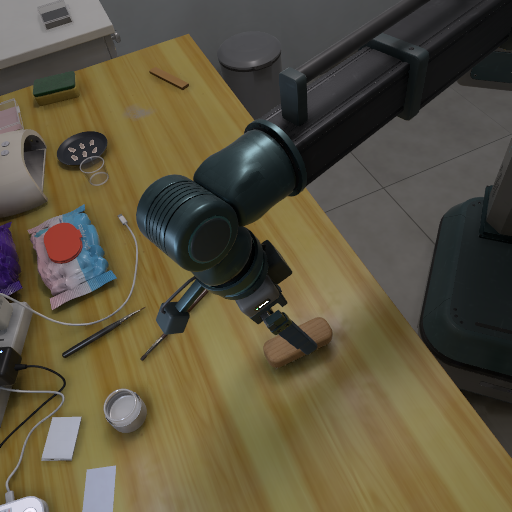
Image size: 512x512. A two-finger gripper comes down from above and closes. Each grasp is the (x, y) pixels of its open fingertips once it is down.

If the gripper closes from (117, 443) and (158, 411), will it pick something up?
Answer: No

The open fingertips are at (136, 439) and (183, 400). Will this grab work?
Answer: No

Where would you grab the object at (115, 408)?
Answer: [[106, 433], [146, 394]]

